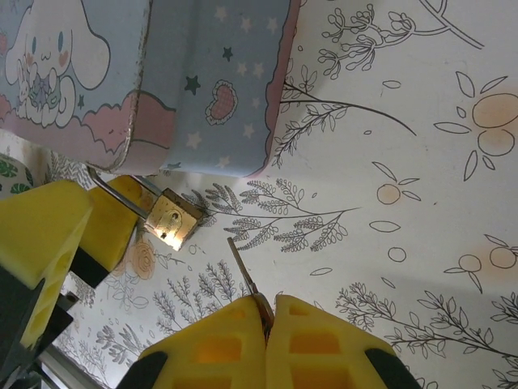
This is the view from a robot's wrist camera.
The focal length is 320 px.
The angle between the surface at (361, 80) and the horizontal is 0 deg.
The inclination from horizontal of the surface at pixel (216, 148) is 90 deg.
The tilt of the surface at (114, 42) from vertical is 90 deg.
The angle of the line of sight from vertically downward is 39 deg.
